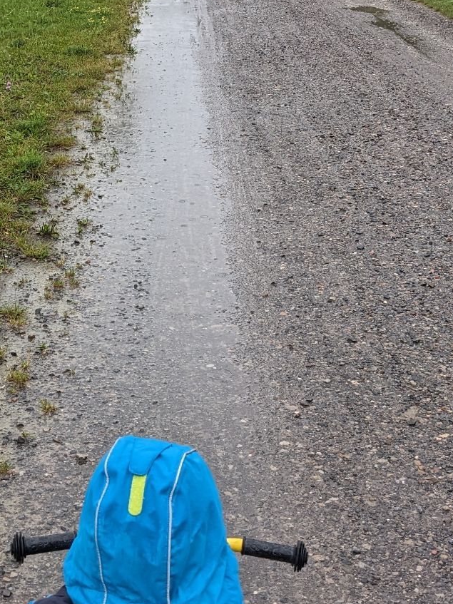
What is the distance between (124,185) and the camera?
5629mm

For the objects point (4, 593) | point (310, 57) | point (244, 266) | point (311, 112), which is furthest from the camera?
point (310, 57)

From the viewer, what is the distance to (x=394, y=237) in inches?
193

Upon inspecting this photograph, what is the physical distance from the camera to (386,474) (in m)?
3.10

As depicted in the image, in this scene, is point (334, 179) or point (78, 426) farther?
point (334, 179)

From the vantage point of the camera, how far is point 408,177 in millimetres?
5794

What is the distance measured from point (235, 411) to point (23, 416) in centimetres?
88

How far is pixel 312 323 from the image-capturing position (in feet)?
13.3

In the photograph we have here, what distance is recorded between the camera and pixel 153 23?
11177mm

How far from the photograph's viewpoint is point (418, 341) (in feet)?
12.8

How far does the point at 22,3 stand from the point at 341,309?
9.84 metres

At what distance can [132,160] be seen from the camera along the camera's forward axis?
6.10 meters

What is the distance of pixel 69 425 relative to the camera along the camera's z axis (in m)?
3.27

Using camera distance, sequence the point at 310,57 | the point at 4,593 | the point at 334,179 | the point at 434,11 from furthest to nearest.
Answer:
the point at 434,11 > the point at 310,57 > the point at 334,179 > the point at 4,593

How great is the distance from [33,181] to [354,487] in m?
3.37

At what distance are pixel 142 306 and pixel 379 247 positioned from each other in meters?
1.52

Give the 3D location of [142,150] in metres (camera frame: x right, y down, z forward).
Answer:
(-0.69, -1.24, 6.32)

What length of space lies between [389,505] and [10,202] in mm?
3188

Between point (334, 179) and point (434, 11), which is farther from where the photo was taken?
point (434, 11)

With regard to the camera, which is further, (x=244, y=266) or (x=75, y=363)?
(x=244, y=266)

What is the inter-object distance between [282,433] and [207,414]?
319 millimetres

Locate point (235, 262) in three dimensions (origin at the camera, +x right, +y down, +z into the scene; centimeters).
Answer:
(4, -24, 463)

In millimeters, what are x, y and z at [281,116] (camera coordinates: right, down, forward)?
(498, -1699, 7139)
